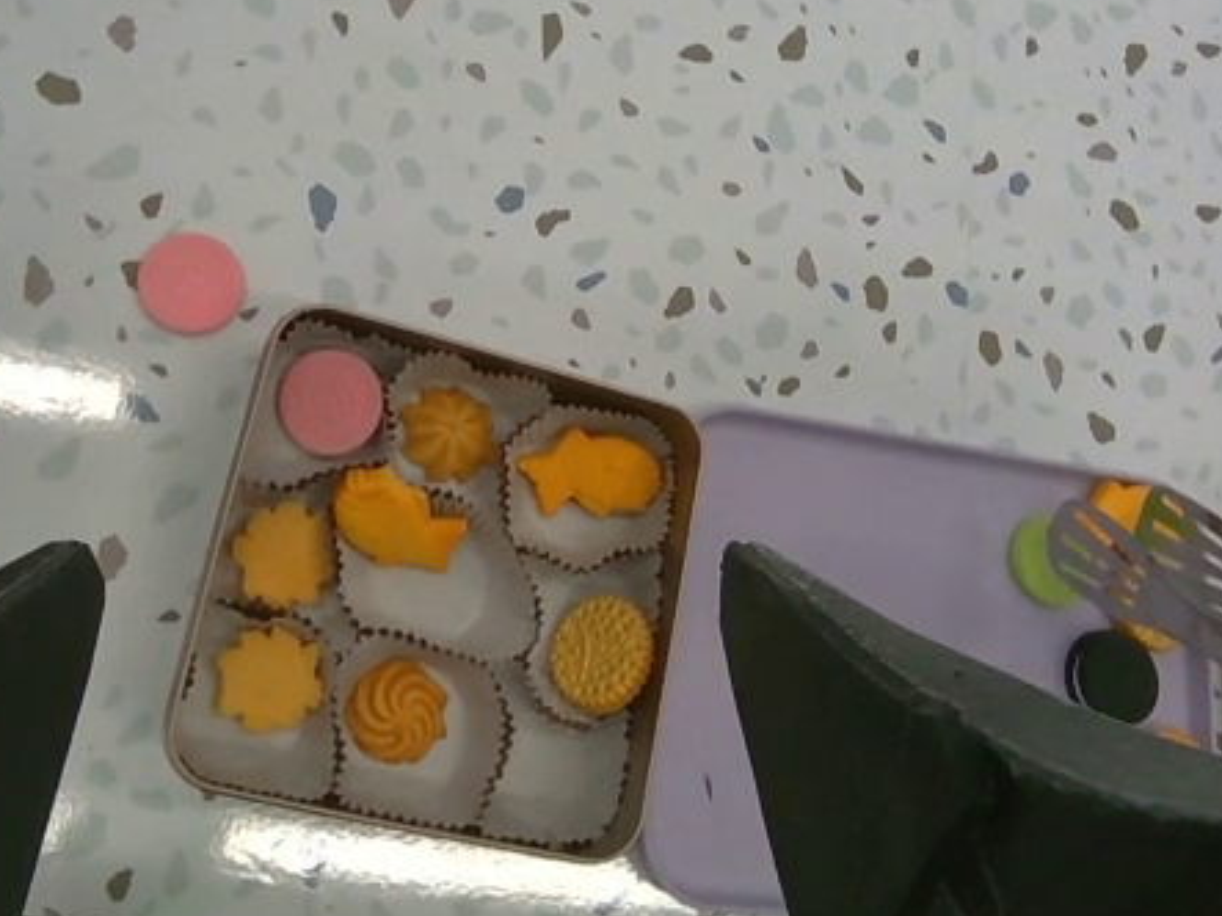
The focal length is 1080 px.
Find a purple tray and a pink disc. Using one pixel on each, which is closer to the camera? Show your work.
Purple tray: at (897, 520), depth ≈ 52.1 cm
Pink disc: at (191, 277), depth ≈ 45.8 cm
Depths: 45.8 < 52.1
Closer: pink disc
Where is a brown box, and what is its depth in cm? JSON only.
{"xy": [566, 387], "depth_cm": 45.5}
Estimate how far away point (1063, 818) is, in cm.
6.8
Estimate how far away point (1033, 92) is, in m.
0.602
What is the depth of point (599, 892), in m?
0.453
